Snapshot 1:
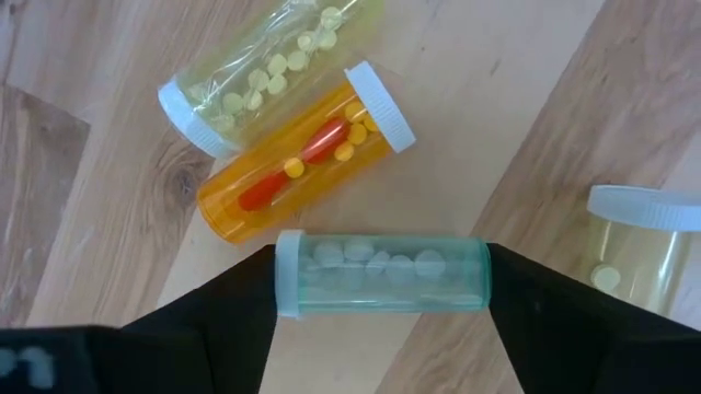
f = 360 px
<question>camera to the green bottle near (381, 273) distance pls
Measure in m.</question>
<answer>0.105 metres</answer>
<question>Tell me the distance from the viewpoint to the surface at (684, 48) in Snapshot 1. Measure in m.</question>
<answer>0.105 metres</answer>
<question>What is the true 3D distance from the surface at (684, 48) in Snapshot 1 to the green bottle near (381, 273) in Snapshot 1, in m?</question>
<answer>0.113 metres</answer>
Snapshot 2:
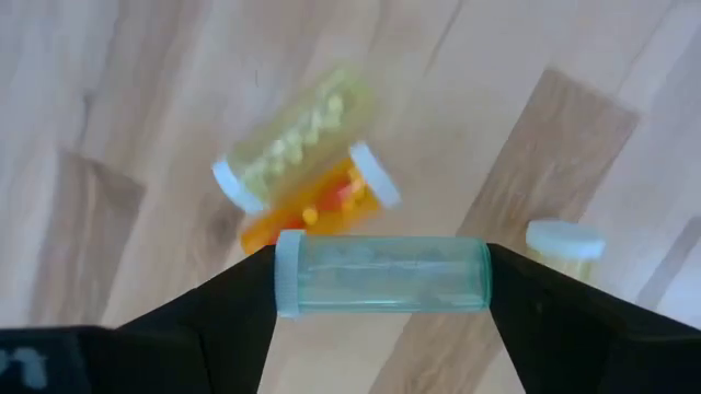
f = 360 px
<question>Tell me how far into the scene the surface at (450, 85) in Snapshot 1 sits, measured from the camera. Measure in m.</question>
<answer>0.111 metres</answer>
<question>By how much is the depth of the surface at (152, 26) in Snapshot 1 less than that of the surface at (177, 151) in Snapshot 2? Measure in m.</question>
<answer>0.038 metres</answer>
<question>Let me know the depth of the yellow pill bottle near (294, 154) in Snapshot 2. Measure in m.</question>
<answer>0.143 metres</answer>
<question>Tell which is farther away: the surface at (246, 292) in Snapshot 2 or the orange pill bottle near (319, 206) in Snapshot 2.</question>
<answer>the orange pill bottle near (319, 206) in Snapshot 2</answer>
